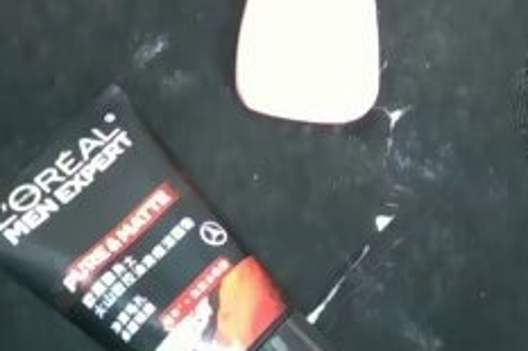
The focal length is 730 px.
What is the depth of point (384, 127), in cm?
30.0
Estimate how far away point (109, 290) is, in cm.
22.3
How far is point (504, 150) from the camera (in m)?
0.313
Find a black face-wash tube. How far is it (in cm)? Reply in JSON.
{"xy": [100, 227], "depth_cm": 23.6}
